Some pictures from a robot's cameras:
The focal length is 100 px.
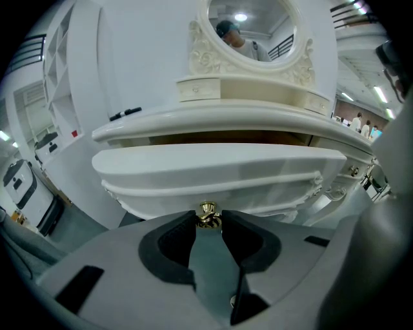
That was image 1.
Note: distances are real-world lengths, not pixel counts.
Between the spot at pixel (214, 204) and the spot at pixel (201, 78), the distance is 0.396 metres.
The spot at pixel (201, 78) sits 0.284 metres from the camera.
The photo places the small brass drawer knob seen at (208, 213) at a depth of 0.096 metres.
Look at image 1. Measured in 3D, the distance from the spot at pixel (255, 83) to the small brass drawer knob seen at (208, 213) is 0.454 metres.
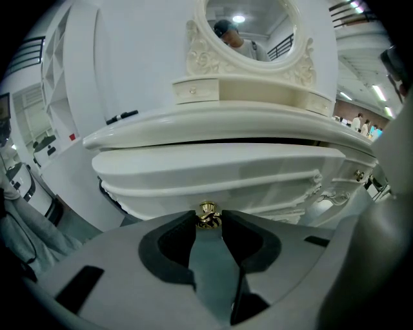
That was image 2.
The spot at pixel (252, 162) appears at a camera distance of 0.082 metres.
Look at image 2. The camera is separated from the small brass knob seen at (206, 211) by 0.100 metres.
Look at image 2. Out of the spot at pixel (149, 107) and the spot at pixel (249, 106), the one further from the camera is the spot at pixel (149, 107).
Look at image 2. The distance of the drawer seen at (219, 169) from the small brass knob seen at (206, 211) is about 0.050 metres.
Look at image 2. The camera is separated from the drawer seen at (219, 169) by 0.086 metres.
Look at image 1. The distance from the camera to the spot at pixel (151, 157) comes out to 0.097 metres.
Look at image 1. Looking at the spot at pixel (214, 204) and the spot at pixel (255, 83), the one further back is the spot at pixel (255, 83).
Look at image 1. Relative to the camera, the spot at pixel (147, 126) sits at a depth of 0.114 metres.
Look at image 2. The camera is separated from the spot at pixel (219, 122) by 0.085 metres.
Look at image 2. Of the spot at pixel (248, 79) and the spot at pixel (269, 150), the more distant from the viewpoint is the spot at pixel (248, 79).
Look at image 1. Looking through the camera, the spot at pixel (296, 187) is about 0.098 metres away.
